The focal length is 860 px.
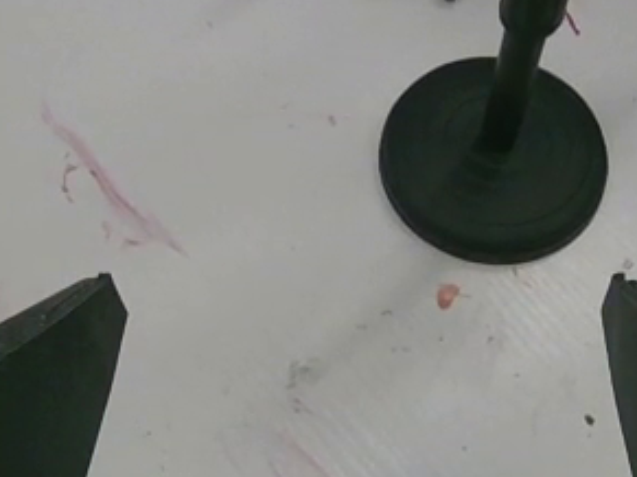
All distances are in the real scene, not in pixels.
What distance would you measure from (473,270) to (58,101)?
224mm

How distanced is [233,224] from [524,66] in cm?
15.4

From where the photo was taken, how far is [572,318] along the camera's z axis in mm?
379

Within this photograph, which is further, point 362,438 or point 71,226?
point 71,226

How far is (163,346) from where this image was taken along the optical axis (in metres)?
0.382

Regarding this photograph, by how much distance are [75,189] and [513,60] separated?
0.216m

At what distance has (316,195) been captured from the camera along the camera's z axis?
0.411 metres

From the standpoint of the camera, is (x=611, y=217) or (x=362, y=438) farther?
(x=611, y=217)

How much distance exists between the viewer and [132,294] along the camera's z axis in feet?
1.292

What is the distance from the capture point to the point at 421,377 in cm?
37.1

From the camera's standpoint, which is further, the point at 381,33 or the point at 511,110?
the point at 381,33

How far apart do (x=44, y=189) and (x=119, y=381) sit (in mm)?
104

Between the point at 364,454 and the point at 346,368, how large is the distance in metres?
0.037

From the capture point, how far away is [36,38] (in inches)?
18.06

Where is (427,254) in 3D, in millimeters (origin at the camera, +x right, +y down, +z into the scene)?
(51, 7, 395)

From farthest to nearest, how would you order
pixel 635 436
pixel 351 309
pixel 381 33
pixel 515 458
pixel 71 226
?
1. pixel 381 33
2. pixel 71 226
3. pixel 351 309
4. pixel 515 458
5. pixel 635 436

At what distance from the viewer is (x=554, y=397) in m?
0.364

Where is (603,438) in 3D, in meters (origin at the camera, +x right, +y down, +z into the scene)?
(0.120, 0.084, 0.355)

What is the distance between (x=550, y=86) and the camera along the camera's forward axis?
1.366 feet

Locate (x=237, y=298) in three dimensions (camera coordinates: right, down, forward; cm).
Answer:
(-3.5, 2.6, 39.0)

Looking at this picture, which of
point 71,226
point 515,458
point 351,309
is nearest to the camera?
point 515,458

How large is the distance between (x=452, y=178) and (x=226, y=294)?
0.116 metres

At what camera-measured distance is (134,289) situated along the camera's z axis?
395mm
